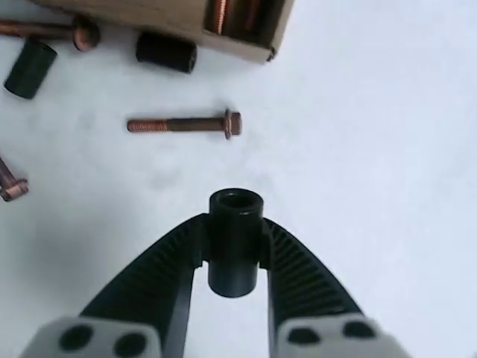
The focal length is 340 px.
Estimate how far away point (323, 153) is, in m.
0.230
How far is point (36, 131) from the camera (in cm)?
22.7
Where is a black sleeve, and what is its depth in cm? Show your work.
Pixel: (234, 250)
Endpoints: (233, 298), (238, 189)
Apparent size = sqrt((238 - 233)**2 + (298 - 189)**2) = 109 px
True size ~ 4.3 cm
Depth = focal length * true size / apparent size = 340 * 4.3 / 109 = 13.4 cm
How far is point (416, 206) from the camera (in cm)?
23.7
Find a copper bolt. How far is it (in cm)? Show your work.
Pixel: (182, 124)
Endpoints: (127, 124), (241, 124)
Apparent size = 241 - 127 = 114 px
True size ~ 7.5 cm
Depth = focal length * true size / apparent size = 340 * 7.5 / 114 = 22.4 cm
